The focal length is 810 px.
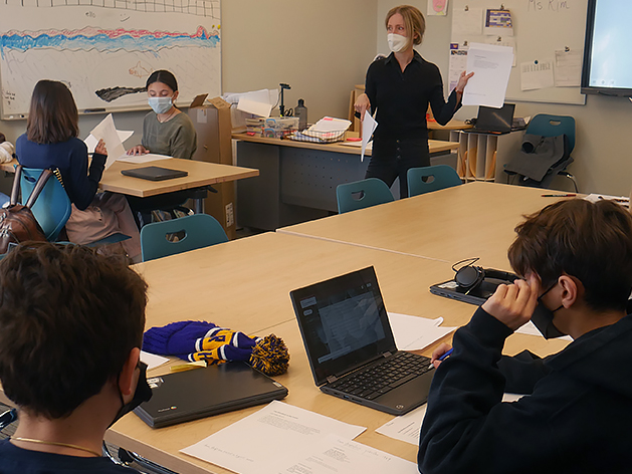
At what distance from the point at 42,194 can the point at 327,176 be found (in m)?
2.38

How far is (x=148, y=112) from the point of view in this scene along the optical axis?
6.14m

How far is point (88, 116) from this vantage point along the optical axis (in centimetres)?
576

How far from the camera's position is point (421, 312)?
220 cm

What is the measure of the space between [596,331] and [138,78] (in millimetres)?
5211

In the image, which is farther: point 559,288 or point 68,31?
point 68,31

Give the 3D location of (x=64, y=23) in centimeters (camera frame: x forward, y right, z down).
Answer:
(548, -167, -142)

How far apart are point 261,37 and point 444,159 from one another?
186cm

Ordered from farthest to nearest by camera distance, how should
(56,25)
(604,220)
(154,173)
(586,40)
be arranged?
(586,40)
(56,25)
(154,173)
(604,220)

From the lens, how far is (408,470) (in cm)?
136

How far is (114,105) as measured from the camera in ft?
19.3

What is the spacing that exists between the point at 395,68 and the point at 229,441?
11.8 feet

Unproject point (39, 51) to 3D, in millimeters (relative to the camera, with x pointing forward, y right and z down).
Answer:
(5372, -1808, -1211)

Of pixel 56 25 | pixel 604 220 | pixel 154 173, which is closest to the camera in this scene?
pixel 604 220

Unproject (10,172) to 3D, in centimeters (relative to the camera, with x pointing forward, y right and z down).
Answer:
(488, -183, -39)

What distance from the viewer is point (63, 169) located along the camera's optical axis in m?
4.02

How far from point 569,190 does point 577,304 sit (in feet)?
19.8

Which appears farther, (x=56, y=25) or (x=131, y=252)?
(x=56, y=25)

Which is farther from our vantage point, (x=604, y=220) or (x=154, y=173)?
(x=154, y=173)

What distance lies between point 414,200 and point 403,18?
129 cm

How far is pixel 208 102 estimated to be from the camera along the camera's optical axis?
239 inches

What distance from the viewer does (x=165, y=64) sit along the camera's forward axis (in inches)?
242

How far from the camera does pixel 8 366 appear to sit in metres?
0.94
